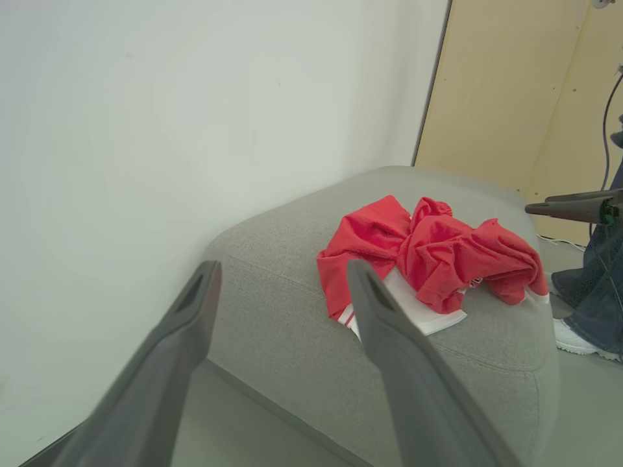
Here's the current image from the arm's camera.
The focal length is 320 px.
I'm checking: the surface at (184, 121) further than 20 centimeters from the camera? Yes.
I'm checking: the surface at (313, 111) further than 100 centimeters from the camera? No.
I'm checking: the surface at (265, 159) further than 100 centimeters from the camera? No.
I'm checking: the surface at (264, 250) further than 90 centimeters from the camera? No.
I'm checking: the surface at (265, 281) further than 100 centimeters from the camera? No.
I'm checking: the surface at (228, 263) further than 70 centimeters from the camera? No.
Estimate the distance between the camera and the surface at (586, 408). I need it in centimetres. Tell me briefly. 67.0 centimeters or so.
